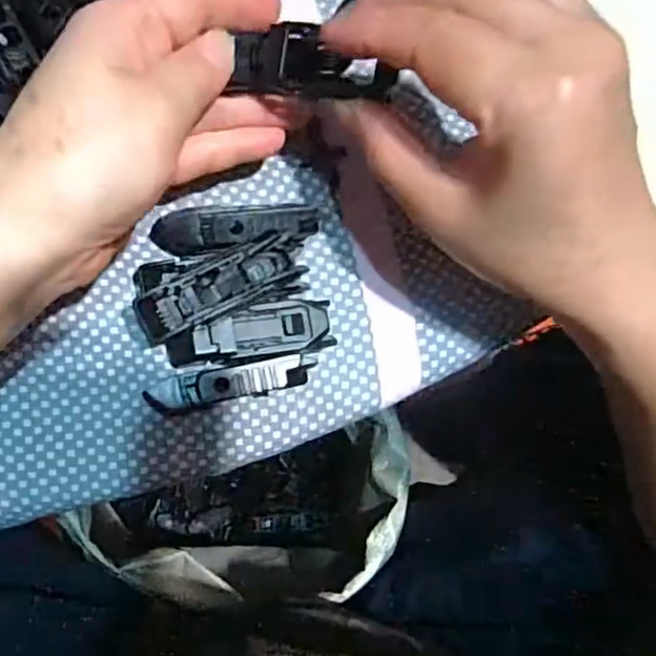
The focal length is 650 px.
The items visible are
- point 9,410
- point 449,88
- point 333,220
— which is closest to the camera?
point 449,88

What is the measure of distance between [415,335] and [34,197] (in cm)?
16.6

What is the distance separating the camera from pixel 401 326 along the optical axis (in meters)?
0.280

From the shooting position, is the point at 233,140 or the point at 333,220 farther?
the point at 333,220

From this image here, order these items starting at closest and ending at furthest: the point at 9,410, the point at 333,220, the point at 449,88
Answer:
1. the point at 449,88
2. the point at 9,410
3. the point at 333,220

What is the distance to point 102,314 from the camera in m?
0.251

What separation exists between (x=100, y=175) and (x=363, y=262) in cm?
13.3

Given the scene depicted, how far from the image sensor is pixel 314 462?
737 mm

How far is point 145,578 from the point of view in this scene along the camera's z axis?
46.7 cm

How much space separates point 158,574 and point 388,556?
0.178 m

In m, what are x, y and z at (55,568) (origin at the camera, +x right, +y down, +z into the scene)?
(-0.201, 0.176, 0.430)

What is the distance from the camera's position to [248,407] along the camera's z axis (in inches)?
10.20

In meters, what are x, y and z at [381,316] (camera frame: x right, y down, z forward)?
(0.019, -0.003, 0.279)

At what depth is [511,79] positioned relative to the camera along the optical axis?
0.187 m

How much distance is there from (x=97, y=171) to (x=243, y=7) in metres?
0.096

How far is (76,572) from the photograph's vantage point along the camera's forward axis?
433 mm

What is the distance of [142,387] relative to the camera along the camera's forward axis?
0.821 feet

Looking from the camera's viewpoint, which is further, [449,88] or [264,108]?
[264,108]

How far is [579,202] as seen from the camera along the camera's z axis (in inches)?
7.89

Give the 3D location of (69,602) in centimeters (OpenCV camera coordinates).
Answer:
(-18.4, 19.4, 41.5)

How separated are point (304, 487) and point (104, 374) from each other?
0.515 m

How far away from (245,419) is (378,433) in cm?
29.0
